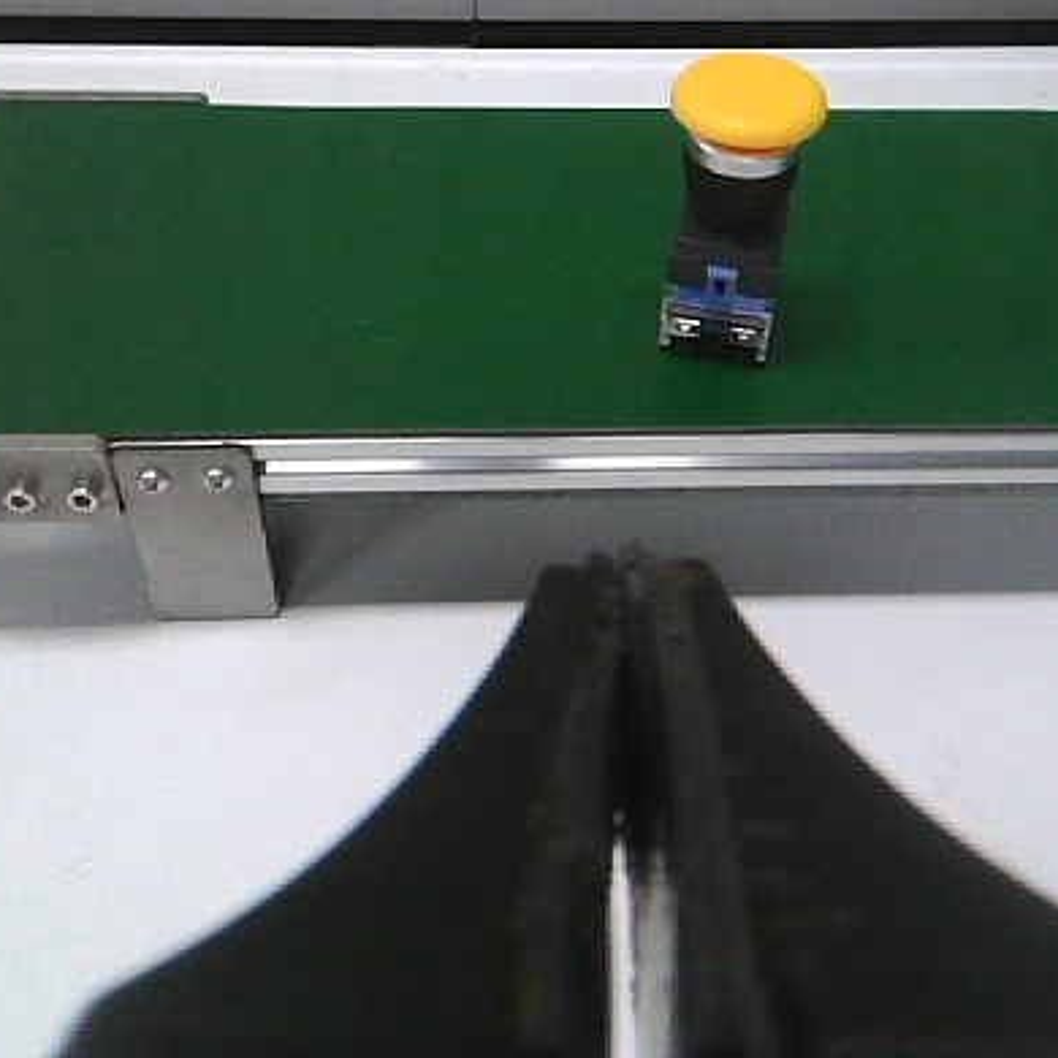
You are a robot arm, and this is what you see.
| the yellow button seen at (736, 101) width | 3.7 centimetres. |
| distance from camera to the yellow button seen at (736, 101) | 32.2 centimetres. |
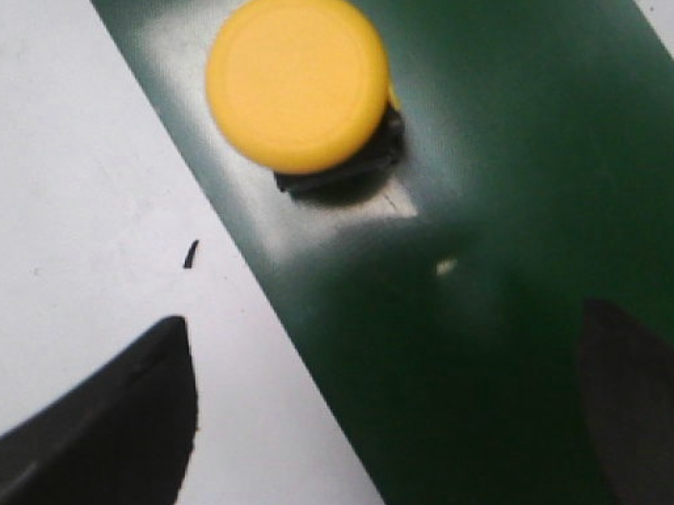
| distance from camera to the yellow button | 12.7 centimetres. |
